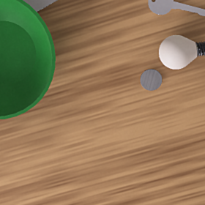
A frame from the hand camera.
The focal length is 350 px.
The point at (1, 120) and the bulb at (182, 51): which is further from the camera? the point at (1, 120)
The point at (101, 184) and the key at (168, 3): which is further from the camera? the point at (101, 184)
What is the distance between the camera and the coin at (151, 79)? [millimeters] 334 mm
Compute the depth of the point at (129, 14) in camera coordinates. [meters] 0.324 m
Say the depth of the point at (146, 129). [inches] 13.7 in
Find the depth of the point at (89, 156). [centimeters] 36.4 cm
